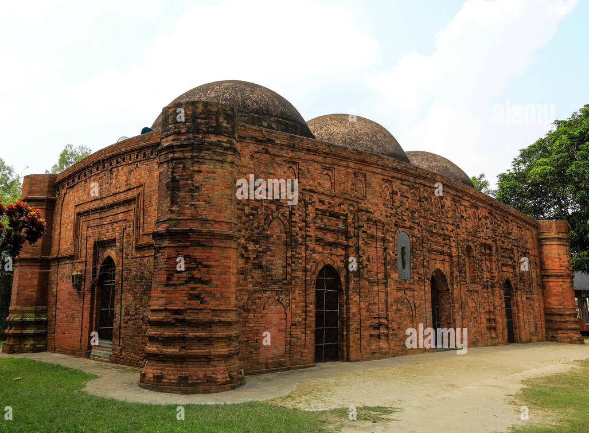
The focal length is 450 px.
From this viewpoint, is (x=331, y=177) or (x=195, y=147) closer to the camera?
(x=195, y=147)

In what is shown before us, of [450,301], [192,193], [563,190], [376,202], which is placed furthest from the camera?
[563,190]

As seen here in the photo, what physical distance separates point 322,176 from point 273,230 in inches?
88.5

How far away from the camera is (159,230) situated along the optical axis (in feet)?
26.6

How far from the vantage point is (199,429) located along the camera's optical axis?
516 centimetres

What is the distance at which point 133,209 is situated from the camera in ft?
35.5

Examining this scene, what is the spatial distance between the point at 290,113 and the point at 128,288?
618 cm

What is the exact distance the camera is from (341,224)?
39.4 ft

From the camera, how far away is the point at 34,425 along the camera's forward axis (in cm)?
505

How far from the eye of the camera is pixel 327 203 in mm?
11723

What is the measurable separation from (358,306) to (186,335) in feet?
18.2

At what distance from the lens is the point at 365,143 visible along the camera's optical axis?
14.8 m

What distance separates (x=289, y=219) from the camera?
421 inches

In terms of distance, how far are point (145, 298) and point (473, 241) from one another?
1261 centimetres

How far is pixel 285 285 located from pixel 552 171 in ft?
60.7

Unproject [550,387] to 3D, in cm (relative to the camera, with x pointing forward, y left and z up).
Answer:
(900, -490, -330)

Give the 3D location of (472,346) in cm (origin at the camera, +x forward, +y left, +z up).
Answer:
(1659, -637, -465)

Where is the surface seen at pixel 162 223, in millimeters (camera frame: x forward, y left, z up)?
(8301, 2473, -128)

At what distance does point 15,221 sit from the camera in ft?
30.6

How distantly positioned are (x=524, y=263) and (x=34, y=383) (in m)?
20.3

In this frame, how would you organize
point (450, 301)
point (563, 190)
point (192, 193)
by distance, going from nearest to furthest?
point (192, 193)
point (450, 301)
point (563, 190)

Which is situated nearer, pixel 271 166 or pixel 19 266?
pixel 271 166

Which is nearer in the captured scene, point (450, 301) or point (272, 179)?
point (272, 179)
